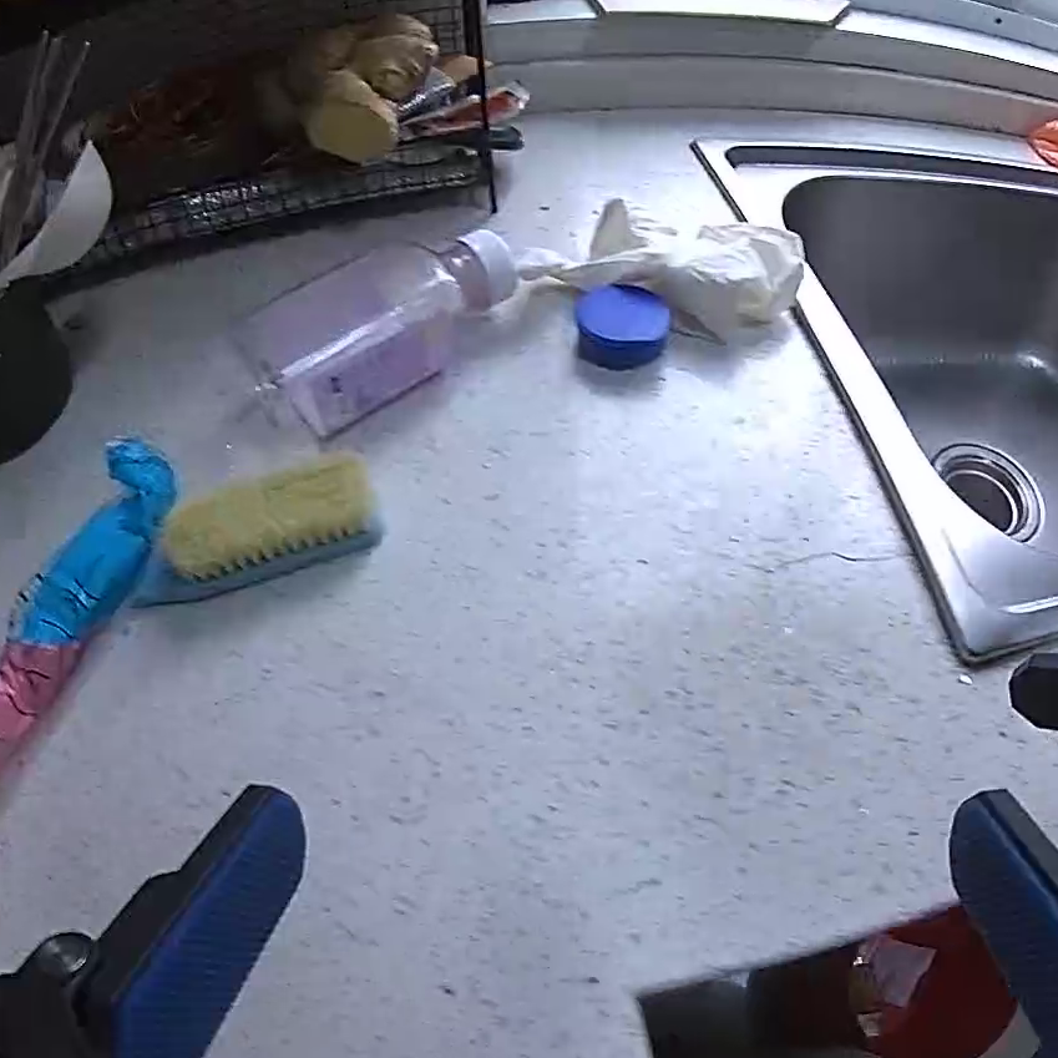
If the twisted pink-and-blue wrapper were slid straight up to the top edge of the photo, would it still be in the left half?
Answer: yes
Which half of the photo, right or left, would you crop off to keep the part of the crumpled white bag at (710, 268)?
Answer: left
Is the twisted pink-and-blue wrapper's pixel x-coordinate greater than half the image width?
Answer: no
Would taping a card over the right half of the image leave the steel sink at (1047, 281) mostly uncovered?
Answer: no
